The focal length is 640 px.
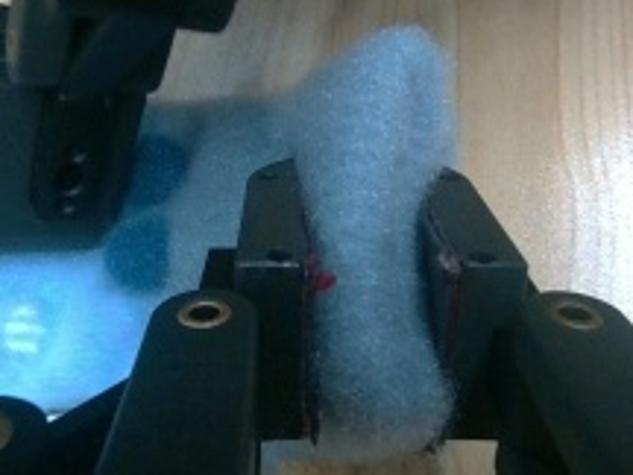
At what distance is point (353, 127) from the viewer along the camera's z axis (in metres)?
0.095

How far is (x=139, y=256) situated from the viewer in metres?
0.103

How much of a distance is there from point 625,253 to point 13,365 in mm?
108

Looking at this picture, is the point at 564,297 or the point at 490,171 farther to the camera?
the point at 490,171

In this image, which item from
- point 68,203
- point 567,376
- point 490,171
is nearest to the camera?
point 567,376

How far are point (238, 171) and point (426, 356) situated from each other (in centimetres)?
4.2

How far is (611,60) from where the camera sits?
0.126m

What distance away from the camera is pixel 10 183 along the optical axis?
0.323 feet

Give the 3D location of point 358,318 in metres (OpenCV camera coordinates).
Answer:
(0.005, 0.010, 0.083)

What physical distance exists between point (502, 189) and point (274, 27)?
0.066 metres

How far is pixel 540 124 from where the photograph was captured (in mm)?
125

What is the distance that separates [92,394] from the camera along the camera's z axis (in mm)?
103

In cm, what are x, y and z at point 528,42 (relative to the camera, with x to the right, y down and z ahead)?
(4.4, -4.1, 13.2)

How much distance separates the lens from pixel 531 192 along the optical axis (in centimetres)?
12.1

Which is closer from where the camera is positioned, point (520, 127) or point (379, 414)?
point (379, 414)

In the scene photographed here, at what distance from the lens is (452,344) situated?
3.09 inches

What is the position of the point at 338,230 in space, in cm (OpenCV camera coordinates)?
(0.3, -0.1, 8.9)

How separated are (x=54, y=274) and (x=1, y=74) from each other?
3.4 cm

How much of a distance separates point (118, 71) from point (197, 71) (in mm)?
64

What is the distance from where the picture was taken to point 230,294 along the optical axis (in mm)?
73

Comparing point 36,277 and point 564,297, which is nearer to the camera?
point 564,297

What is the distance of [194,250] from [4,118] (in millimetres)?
35

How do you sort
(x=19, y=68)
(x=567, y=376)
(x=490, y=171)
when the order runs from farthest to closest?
(x=490, y=171), (x=19, y=68), (x=567, y=376)
